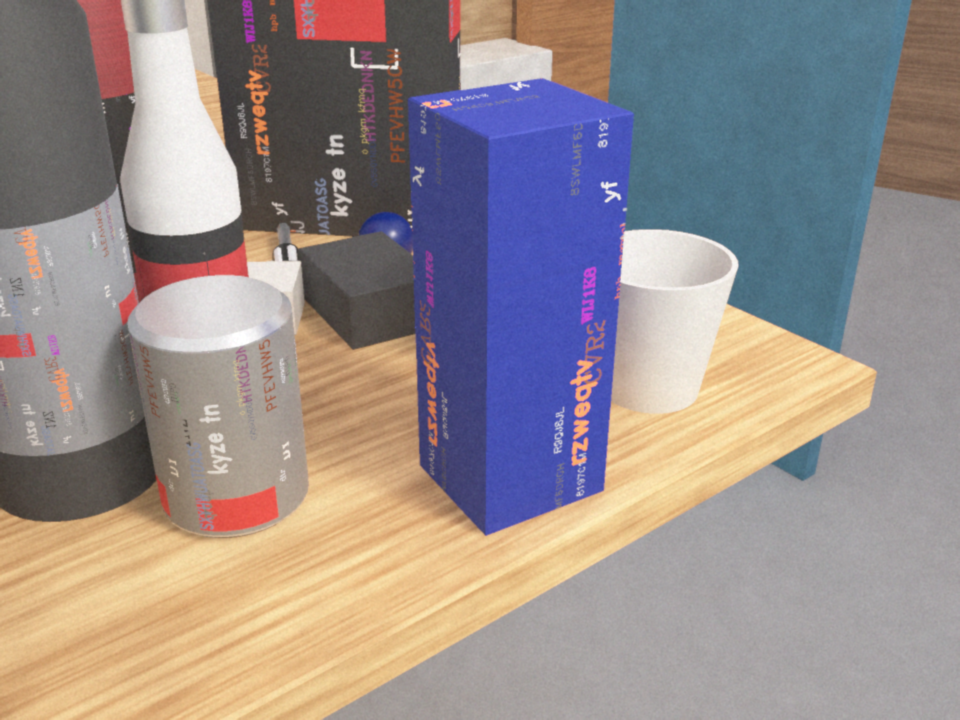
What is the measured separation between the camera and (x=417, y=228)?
472mm

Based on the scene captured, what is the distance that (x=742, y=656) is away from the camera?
5.095 ft

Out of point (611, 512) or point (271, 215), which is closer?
point (611, 512)

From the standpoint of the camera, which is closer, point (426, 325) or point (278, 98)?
point (426, 325)

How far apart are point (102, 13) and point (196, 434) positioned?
285 mm

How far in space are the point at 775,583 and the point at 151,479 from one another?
138.2 cm

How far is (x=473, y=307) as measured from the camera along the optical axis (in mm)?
442

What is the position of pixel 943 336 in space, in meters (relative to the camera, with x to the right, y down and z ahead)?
(1.133, -0.057, 2.469)

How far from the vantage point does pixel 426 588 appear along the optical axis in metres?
0.461

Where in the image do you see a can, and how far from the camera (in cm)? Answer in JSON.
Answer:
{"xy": [221, 403], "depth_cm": 45.0}

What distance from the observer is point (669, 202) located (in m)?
1.995

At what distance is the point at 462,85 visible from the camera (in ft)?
10.006

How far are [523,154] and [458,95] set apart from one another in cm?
6.1

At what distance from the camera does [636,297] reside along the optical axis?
54.6 centimetres

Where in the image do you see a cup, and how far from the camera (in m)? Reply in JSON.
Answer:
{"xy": [668, 318], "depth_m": 0.550}

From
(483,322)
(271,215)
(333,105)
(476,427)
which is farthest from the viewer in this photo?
(271,215)

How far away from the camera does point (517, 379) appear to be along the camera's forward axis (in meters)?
0.459

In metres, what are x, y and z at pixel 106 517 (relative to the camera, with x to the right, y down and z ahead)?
(-0.187, 0.079, 0.505)

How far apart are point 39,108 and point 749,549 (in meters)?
1.569
